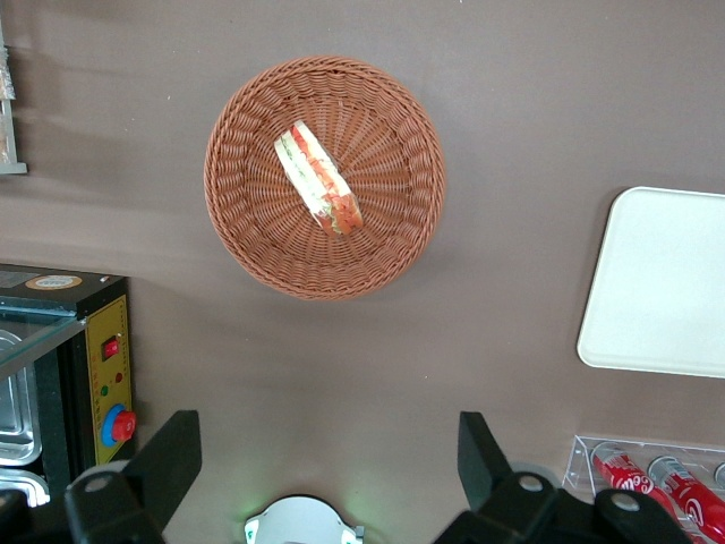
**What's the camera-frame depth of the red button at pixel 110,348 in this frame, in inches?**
About 23.5in.

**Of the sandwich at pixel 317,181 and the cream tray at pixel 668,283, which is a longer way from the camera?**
The cream tray.

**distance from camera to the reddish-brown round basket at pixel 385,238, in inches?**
About 23.4in.

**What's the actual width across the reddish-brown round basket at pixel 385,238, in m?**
About 0.293m.

